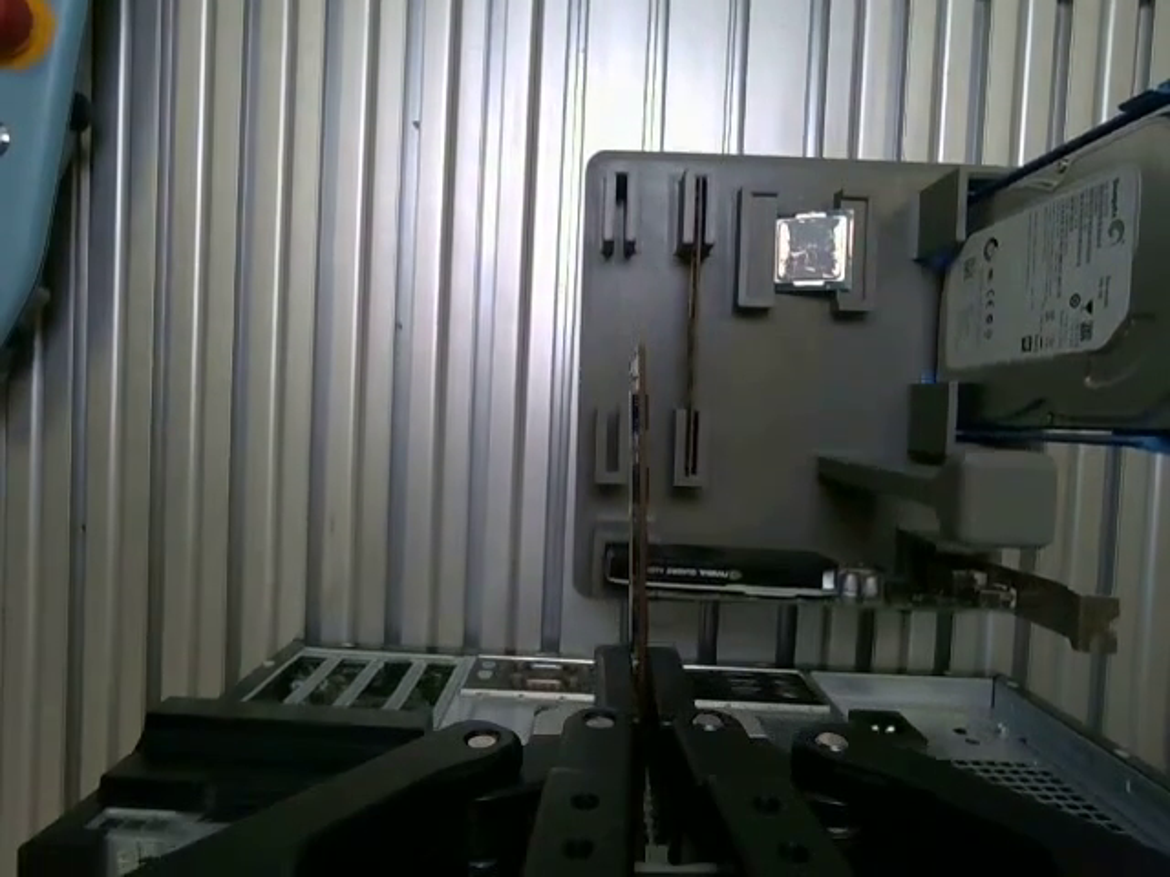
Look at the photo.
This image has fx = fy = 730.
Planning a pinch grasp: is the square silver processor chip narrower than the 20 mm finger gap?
no
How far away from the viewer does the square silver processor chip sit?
From the lens, the square silver processor chip is about 334 mm away.
